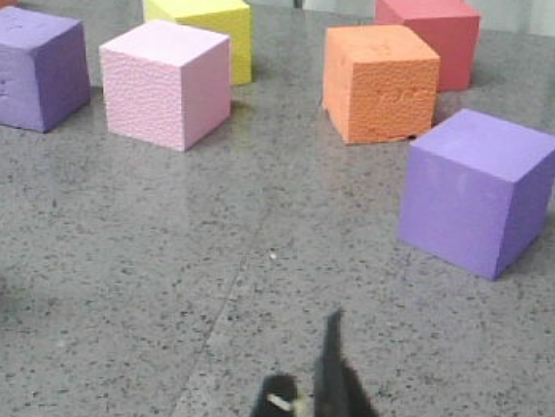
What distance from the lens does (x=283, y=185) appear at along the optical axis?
48.0 cm

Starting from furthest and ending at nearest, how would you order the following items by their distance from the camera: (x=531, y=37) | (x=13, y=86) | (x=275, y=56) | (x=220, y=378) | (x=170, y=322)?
(x=531, y=37), (x=275, y=56), (x=13, y=86), (x=170, y=322), (x=220, y=378)

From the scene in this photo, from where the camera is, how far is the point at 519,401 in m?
0.33

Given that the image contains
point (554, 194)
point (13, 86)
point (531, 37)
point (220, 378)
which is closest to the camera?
point (220, 378)

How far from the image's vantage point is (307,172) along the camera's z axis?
494 millimetres

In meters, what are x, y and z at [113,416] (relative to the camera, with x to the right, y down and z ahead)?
(-0.067, 0.085, 0.322)

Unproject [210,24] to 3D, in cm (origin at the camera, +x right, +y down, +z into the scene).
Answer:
(-4.8, -13.2, 56.8)

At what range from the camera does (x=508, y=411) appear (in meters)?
0.33

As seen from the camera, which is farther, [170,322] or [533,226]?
[533,226]

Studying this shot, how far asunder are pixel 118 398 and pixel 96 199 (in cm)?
16.0

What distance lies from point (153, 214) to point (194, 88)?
0.319 feet

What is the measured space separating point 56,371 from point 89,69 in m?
0.34

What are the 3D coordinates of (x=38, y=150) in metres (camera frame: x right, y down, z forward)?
(-0.152, -0.037, 0.507)

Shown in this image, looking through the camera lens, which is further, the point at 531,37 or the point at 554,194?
the point at 531,37

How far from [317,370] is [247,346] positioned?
24.7cm

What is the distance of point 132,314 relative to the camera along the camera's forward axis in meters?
0.38

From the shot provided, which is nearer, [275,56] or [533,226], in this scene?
[533,226]

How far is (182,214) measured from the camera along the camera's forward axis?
1.474 ft

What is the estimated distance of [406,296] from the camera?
392 mm

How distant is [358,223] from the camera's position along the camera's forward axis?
17.59 inches

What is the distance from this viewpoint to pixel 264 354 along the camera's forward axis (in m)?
0.35

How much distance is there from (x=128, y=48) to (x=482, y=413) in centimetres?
31.0

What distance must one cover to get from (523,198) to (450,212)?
3.7 centimetres
